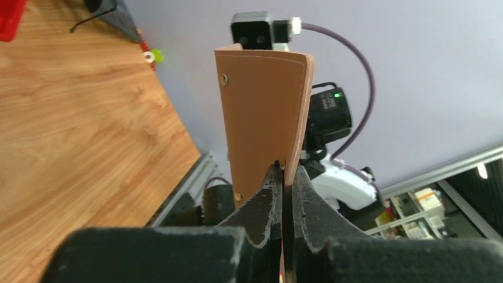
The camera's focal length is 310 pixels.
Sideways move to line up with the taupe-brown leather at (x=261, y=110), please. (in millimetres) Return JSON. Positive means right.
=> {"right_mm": -13}
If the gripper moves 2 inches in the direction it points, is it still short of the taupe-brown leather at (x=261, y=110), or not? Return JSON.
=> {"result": false}
